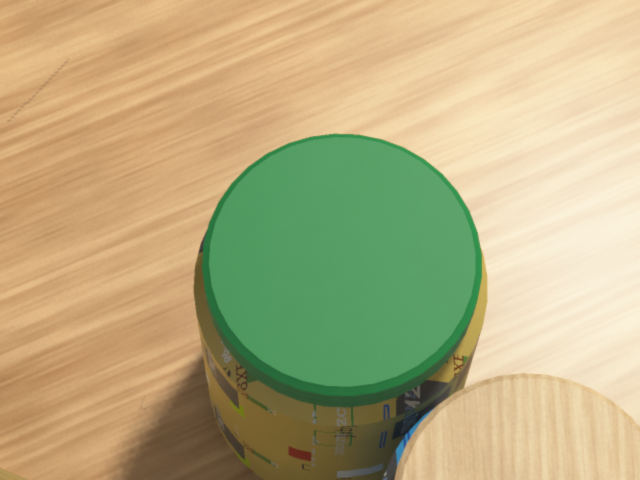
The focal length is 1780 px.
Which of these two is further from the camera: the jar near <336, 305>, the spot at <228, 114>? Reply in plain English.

Looking at the jar near <336, 305> and the spot at <228, 114>, the one further back is the spot at <228, 114>.

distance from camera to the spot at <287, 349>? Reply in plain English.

Measured from the camera, the spot at <287, 349> is 48 cm away.

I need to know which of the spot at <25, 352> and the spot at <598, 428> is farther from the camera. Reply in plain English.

Of the pair the spot at <25, 352> and the spot at <598, 428>, the one farther out is the spot at <25, 352>.

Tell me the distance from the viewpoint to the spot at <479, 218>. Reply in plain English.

Relative to the camera, the spot at <479, 218> sits at a depth of 62 cm.

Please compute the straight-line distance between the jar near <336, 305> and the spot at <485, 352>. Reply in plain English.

A string stretched from the jar near <336, 305> to the spot at <485, 352> would measure 13 cm.

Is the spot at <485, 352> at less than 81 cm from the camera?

yes

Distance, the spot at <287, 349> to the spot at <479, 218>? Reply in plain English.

The actual distance between the spot at <287, 349> and the spot at <479, 218> is close to 16 cm.

